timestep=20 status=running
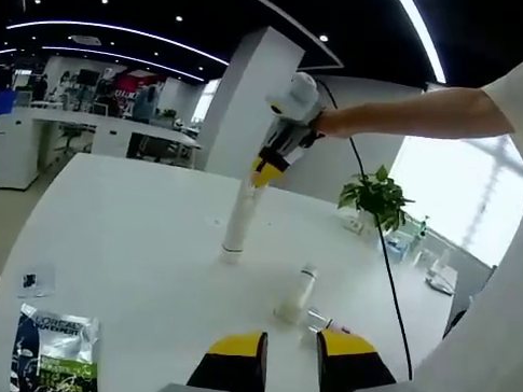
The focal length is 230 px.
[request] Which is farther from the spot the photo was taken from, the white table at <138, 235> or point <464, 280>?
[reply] Point <464, 280>
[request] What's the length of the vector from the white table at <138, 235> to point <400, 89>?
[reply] 3157 millimetres
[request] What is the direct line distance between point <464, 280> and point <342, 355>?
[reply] 2484 millimetres
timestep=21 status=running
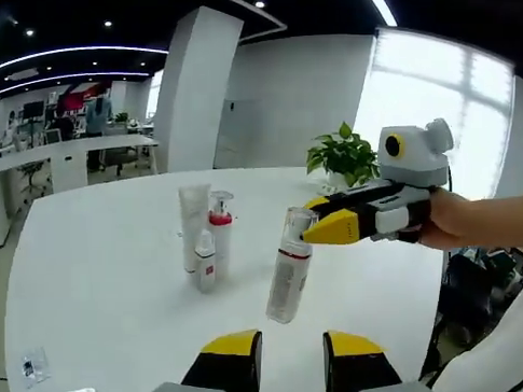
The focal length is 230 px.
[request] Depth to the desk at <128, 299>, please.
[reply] 314 millimetres
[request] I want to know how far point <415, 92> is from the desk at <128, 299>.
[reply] 2741 millimetres
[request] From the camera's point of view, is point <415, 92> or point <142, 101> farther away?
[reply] Point <142, 101>
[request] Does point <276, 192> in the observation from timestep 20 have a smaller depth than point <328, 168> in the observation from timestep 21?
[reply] No
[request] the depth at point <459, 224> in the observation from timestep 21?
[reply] 178 millimetres
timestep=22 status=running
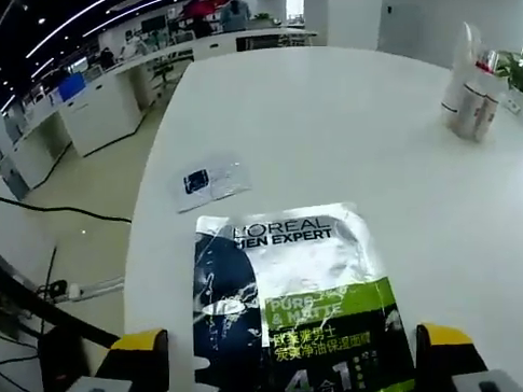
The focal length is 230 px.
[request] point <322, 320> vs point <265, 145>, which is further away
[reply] Point <265, 145>
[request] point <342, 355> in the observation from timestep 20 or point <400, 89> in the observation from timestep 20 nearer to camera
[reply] Point <342, 355> in the observation from timestep 20
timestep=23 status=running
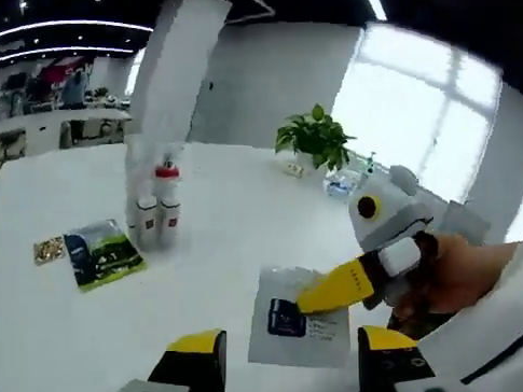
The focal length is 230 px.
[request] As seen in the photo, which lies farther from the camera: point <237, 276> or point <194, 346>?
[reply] Point <237, 276>
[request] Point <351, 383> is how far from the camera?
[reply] 197 millimetres
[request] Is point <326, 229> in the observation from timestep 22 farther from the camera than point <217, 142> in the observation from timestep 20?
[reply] No
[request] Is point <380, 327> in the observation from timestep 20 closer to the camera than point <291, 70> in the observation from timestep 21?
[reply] Yes
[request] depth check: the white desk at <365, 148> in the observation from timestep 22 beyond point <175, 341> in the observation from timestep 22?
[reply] Yes
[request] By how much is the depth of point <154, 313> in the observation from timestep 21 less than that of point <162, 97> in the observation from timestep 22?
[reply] 2543 millimetres
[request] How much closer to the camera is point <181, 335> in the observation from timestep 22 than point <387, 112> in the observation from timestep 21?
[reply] 1995 millimetres
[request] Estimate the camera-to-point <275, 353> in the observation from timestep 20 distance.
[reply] 243 millimetres
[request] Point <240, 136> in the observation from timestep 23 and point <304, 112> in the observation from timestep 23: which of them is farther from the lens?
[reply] Point <240, 136> in the observation from timestep 23
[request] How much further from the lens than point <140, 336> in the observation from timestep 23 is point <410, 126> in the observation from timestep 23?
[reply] 1725 millimetres
